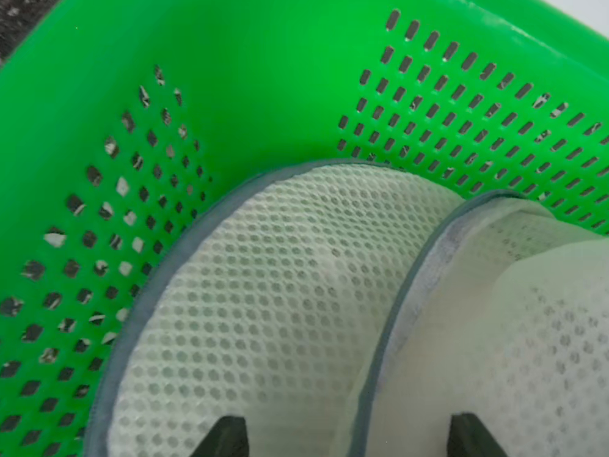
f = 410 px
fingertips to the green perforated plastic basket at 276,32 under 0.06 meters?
no

